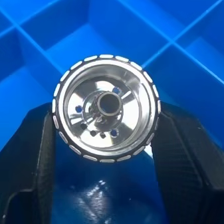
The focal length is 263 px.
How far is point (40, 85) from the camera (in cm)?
14.8
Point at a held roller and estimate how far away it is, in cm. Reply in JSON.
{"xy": [106, 109], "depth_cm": 9.5}
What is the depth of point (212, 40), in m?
0.164
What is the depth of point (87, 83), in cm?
10.1
